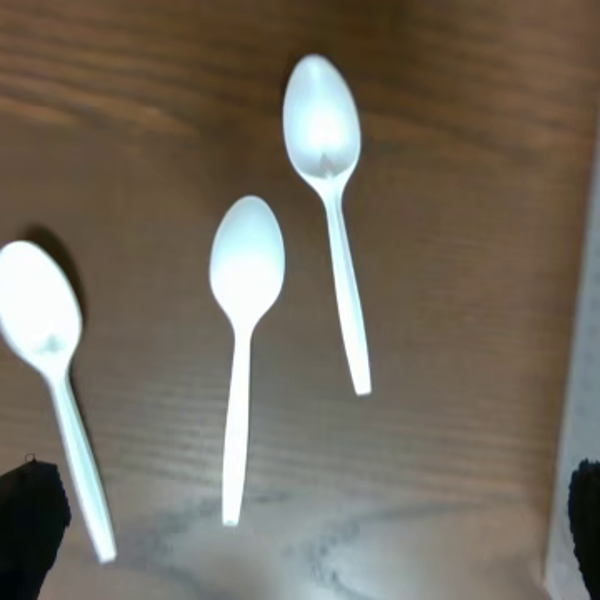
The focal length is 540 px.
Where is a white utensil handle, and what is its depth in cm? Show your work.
Location: (70, 427)
Edge pixels: (59, 379), (108, 561)
Size in the image = √((108 - 59)² + (561 - 379)²) = 188 px
True size ≈ 9.9 cm
Distance = focal length · true size / size in the image = 540 · 9.9 / 188 = 28.4 cm
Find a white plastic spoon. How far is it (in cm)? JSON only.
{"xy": [34, 300], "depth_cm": 26.5}
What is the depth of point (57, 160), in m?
0.270
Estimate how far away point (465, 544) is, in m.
0.292
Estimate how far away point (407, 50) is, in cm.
27.6
